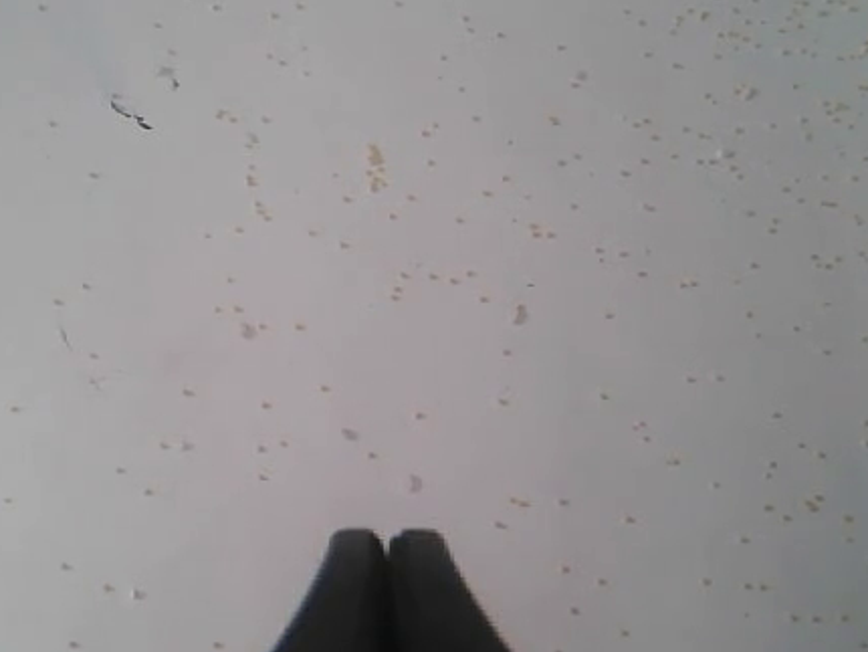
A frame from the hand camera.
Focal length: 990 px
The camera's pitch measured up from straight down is 13°.
